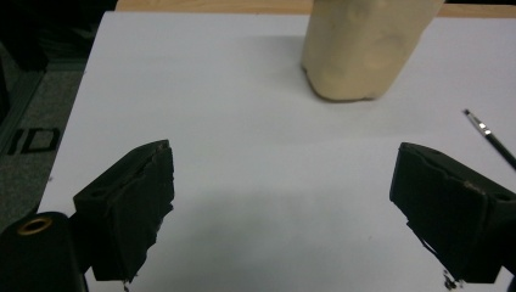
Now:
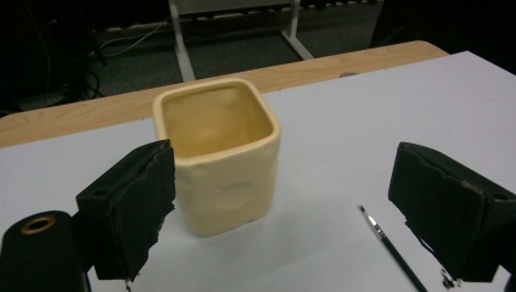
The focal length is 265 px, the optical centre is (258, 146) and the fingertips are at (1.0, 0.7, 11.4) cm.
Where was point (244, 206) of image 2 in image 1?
[380, 70]
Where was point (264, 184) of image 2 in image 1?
[407, 49]
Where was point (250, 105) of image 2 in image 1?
out of view
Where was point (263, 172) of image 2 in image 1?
[419, 29]
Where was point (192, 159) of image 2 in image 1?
out of view
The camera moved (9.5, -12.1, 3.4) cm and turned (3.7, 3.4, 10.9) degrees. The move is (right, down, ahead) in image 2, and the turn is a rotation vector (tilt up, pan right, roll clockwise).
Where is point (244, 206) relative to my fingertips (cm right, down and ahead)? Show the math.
Match in image 1: (380, 70)
Lens distortion: small
Without the rotation = (380, 70) rotated by (-3.7, -3.4, -10.9) degrees = (345, 70)
Disparity in y = 70 - 206 = -136 px
Pixels from centre = 70 - 146 = -76 px
Depth = (focal length × move down - pixels from centre × move ahead) / disparity = (265 × (-12.1) - (-76) × 3.4) / (-136) = (-3206.5 - (-258.4)) / (-136) = -2948.1 / (-136) = 21.7 cm
Right of the camera = (x - centre x) × depth / focal length = (244 - 258) × 21.7 / 265 = -1.1 cm
Down from the camera = (y - centre y) × depth / focal length = (206 - 146) × 21.7 / 265 = 4.9 cm
From the fingertips = (right, down, depth) - fingertips = (-1.1, 4.9, 21.7) - (1.0, 0.7, 11.4) = (-2.1, 4.2, 10.3) cm
Between the fingers? no
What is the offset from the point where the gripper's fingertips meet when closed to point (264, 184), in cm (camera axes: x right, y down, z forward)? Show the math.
Match in image 1: (407, 49)
Lens distortion: small
Without the rotation = (407, 49) rotated by (-3.7, -3.4, -10.9) degrees = (366, 47)
Disparity in y = 47 - 184 = -137 px
Pixels from centre = 47 - 146 = -99 px
Depth = (focal length × move down - pixels from centre × move ahead) / disparity = (265 × (-12.1) - (-99) × 3.4) / (-137) = (-3206.5 - (-336.6)) / (-137) = -2869.9 / (-137) = 20.9 cm
Right of the camera = (x - centre x) × depth / focal length = (264 - 258) × 20.9 / 265 = 0.5 cm
Down from the camera = (y - centre y) × depth / focal length = (184 - 146) × 20.9 / 265 = 3.0 cm
From the fingertips = (right, down, depth) - fingertips = (0.5, 3.0, 20.9) - (1.0, 0.7, 11.4) = (-0.5, 2.3, 9.5) cm
Between the fingers? no
